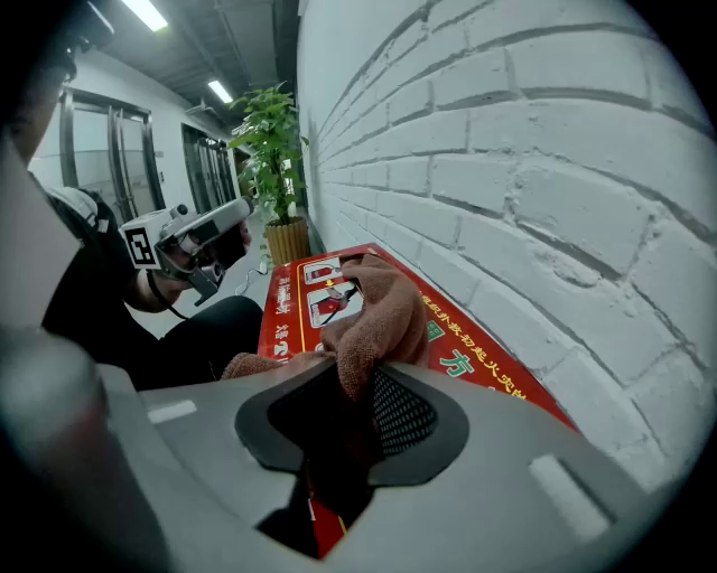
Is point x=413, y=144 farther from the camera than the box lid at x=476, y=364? yes
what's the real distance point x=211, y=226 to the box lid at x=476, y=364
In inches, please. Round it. 11 inches
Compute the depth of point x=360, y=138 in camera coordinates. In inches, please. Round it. 15 inches
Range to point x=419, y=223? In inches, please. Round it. 10 inches
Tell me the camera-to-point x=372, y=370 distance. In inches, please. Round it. 4 inches
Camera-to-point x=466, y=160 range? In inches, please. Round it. 6 inches
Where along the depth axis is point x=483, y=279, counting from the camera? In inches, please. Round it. 7 inches
